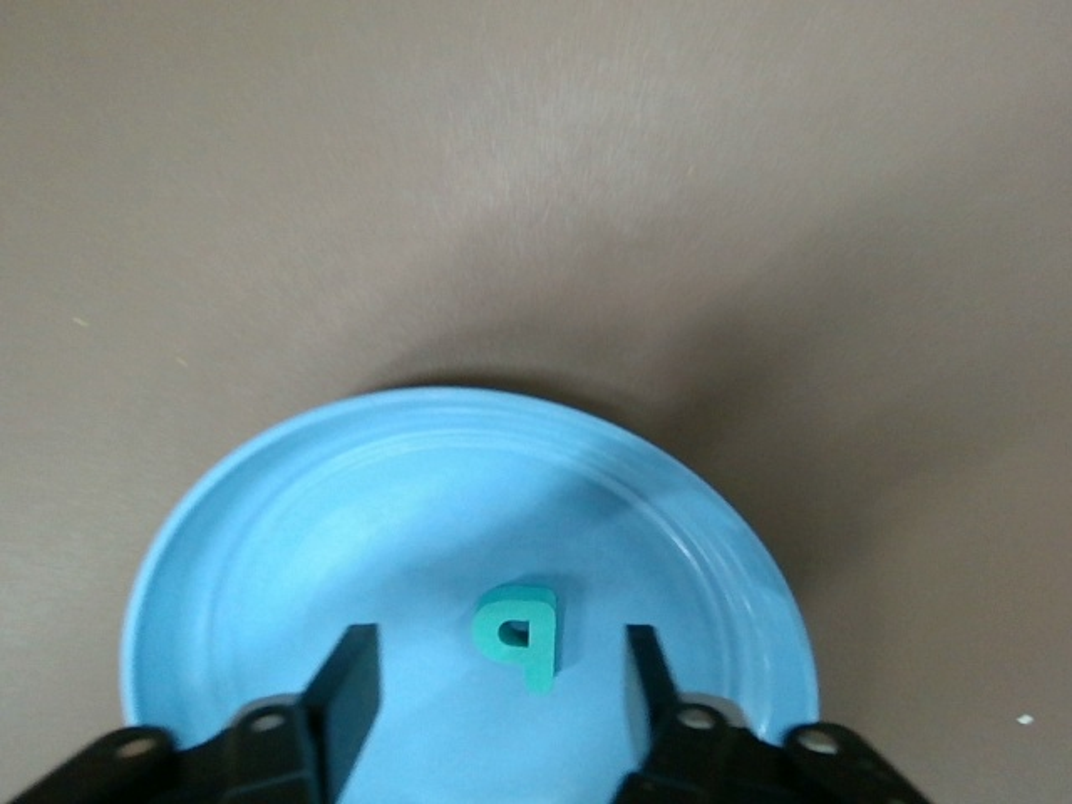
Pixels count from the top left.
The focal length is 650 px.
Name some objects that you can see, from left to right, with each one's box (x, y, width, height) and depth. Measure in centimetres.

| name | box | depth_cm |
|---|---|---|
| blue plate | [122, 389, 695, 415] | 19.3 |
| teal plastic letter | [472, 585, 86, 108] | 19.5 |

